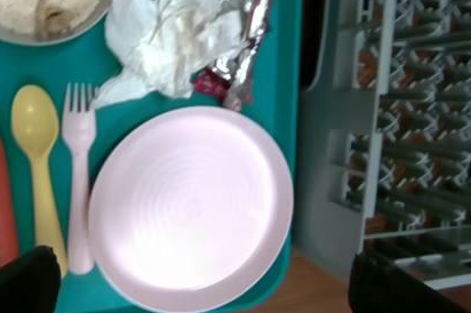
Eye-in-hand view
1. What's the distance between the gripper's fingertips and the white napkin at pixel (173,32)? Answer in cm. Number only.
22.4
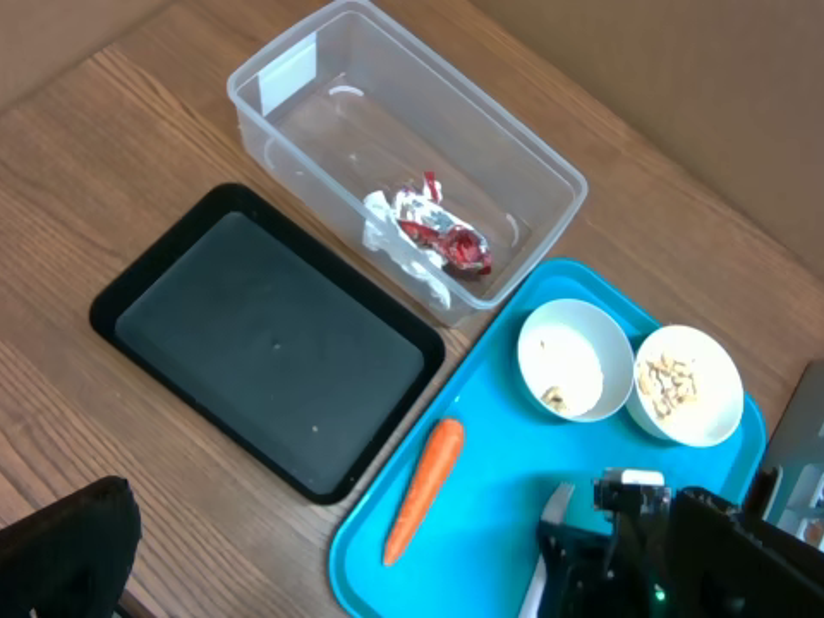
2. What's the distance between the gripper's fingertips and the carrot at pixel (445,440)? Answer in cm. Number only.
41.3
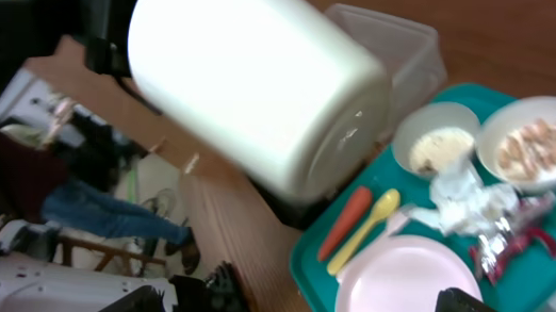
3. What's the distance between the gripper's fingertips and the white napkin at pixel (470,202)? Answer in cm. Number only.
38.7
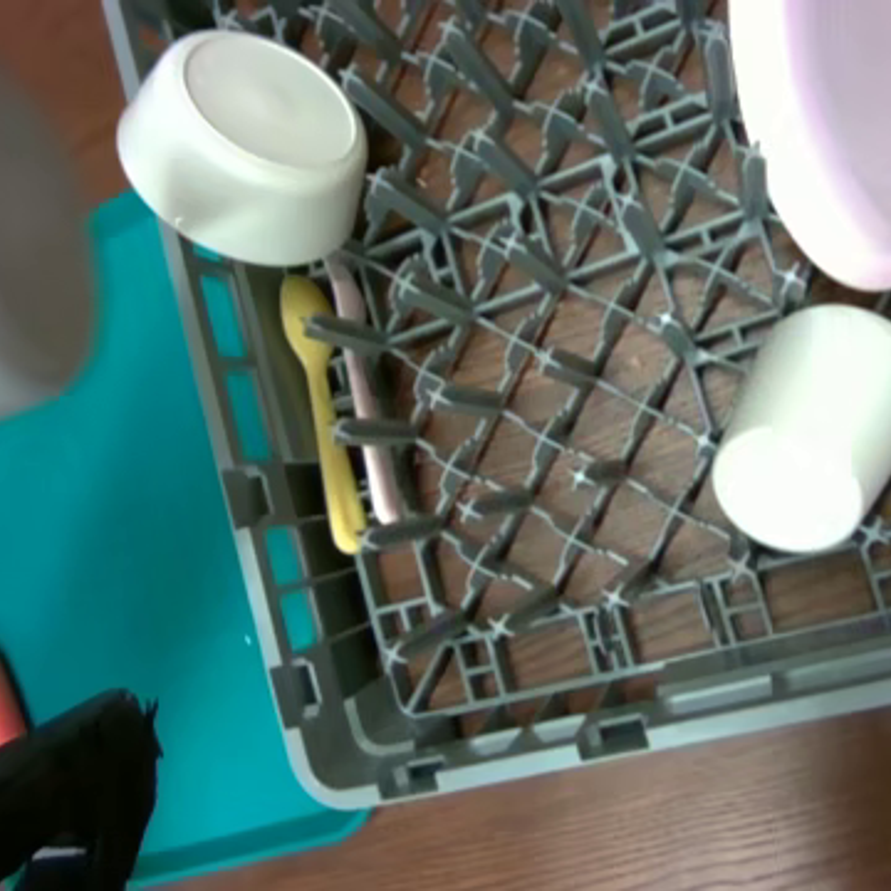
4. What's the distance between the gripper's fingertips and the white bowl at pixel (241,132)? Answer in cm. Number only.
33.7
